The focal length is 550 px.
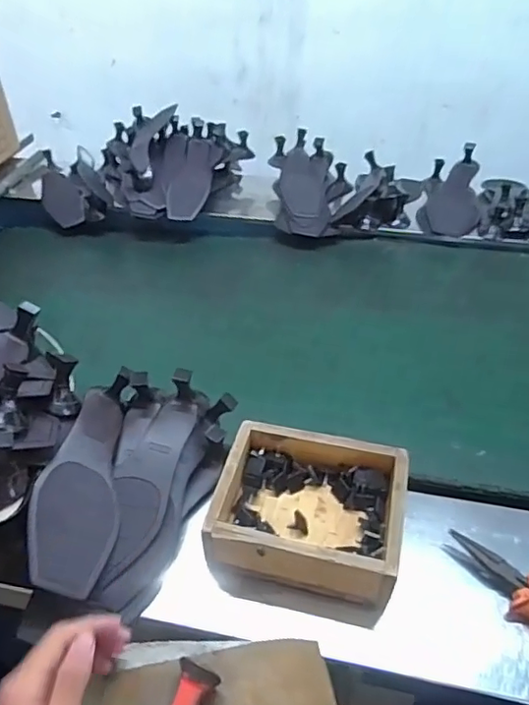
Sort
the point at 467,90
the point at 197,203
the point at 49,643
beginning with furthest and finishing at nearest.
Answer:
the point at 467,90 > the point at 197,203 > the point at 49,643

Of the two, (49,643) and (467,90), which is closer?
(49,643)

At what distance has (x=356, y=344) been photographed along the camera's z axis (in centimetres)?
84.6

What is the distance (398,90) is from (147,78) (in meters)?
0.798

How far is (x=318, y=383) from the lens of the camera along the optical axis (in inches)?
31.53

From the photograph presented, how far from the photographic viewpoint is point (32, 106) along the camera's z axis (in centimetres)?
195.9

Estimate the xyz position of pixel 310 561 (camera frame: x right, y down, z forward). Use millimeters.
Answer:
(41, 190, 492)

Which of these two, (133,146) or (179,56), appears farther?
(179,56)

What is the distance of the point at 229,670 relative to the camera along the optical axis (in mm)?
433

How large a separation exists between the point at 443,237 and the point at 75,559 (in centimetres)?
82.9

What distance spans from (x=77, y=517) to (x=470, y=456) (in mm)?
464

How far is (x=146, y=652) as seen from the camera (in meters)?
0.439

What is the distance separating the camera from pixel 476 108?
1.745 meters

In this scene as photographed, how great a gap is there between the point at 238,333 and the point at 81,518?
1.457ft

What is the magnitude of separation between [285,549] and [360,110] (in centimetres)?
162.4

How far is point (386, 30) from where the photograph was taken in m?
1.678

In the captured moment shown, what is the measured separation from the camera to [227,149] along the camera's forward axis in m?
1.168

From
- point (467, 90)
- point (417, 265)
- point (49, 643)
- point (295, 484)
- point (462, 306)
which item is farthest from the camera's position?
point (467, 90)

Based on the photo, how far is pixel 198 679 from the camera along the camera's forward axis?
40.3cm

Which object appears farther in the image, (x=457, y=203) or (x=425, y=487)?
(x=457, y=203)

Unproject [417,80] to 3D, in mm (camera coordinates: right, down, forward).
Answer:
(454, -809, 1736)

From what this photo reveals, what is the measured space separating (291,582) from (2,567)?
11.55 inches

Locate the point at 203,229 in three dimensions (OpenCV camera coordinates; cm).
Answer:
(-11.9, -23.3, 107.2)
